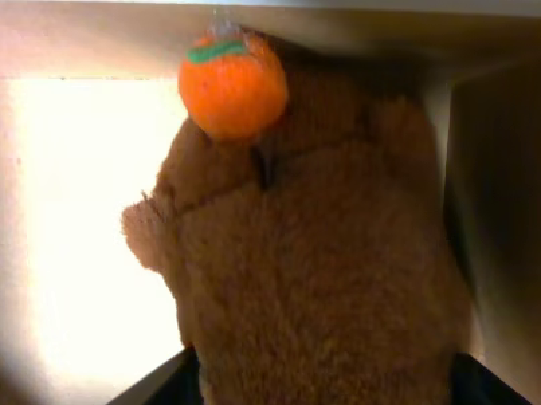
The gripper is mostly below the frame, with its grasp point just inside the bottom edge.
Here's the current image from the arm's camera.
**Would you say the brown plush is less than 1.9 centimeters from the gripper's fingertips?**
no

